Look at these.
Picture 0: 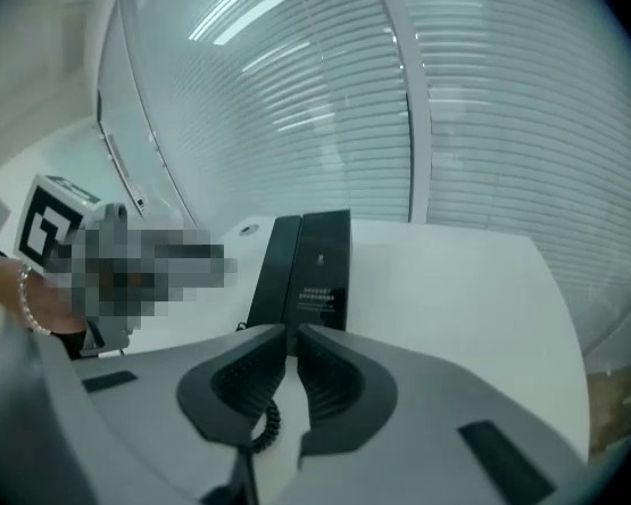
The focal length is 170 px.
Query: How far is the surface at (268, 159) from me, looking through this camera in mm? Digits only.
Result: 432
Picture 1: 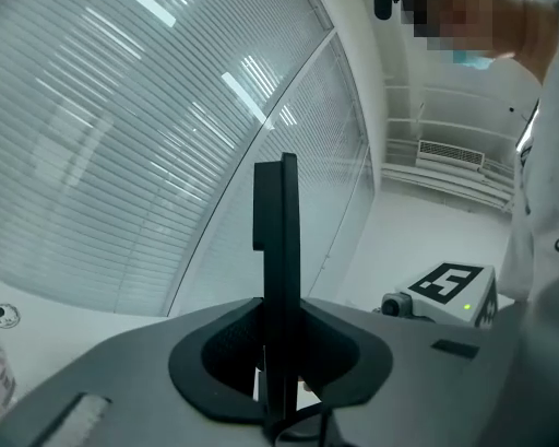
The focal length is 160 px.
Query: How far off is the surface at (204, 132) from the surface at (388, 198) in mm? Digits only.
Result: 2533
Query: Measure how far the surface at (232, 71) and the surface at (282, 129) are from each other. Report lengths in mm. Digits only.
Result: 273
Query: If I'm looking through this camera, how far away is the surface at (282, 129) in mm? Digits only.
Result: 576
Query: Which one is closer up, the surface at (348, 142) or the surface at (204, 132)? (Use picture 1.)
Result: surface at (204, 132)
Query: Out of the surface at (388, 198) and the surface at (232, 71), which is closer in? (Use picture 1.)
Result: surface at (232, 71)
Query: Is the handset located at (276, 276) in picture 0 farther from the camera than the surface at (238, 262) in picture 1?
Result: no
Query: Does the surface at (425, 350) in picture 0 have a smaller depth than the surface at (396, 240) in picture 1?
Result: yes
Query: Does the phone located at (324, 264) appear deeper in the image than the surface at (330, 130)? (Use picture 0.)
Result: no
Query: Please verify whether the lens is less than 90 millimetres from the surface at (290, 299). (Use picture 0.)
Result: no
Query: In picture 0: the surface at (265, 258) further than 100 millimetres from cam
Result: yes
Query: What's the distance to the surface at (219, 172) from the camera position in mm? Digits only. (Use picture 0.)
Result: 537
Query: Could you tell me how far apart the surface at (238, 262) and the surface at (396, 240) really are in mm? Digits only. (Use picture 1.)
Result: 2156
